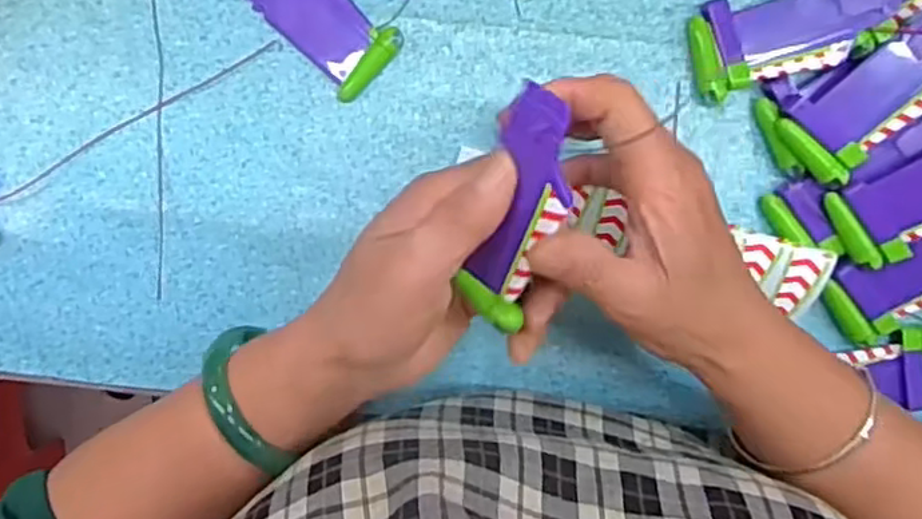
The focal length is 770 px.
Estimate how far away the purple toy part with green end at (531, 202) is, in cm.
28.5
